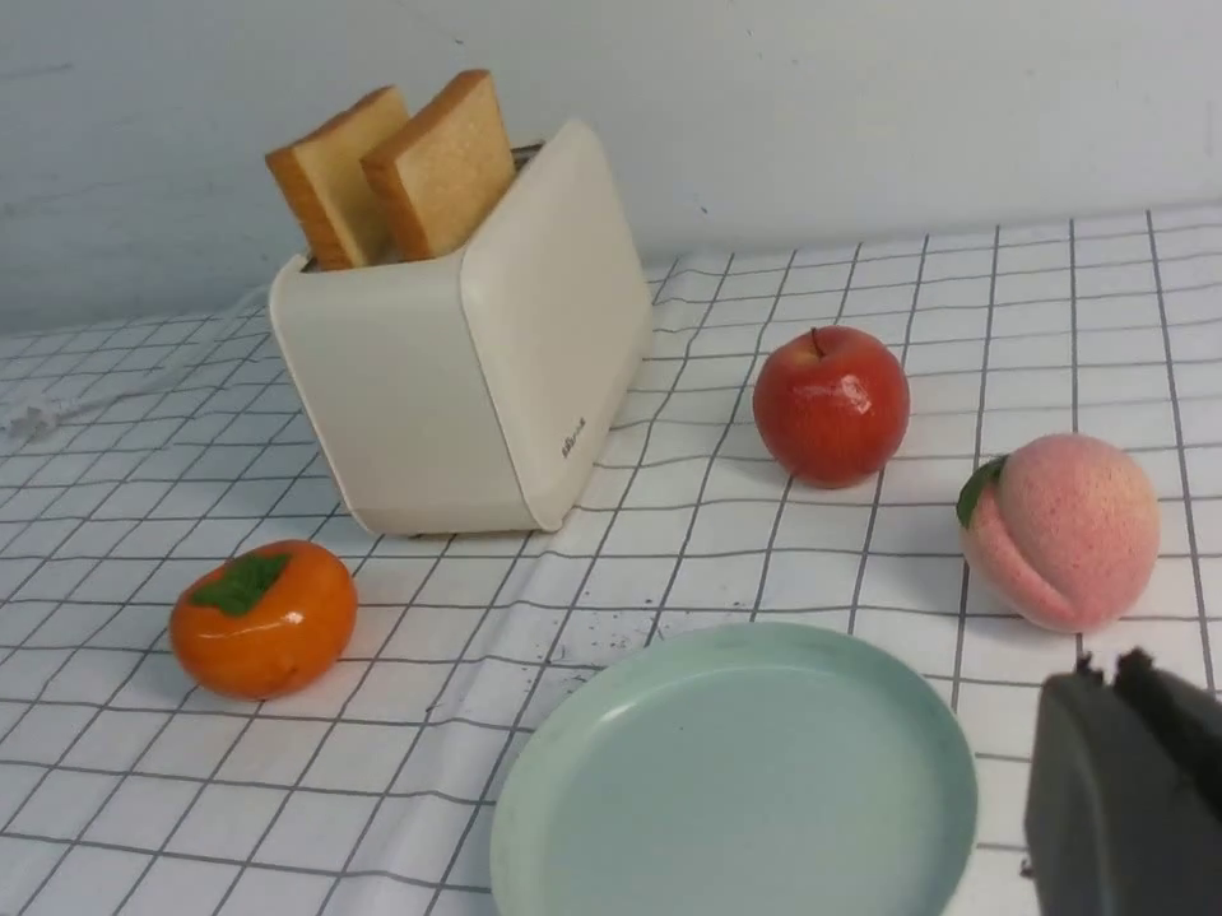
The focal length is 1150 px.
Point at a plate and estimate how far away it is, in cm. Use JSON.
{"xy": [742, 780], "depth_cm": 46.0}
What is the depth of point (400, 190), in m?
0.541
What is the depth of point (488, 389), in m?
0.557
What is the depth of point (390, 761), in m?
0.521
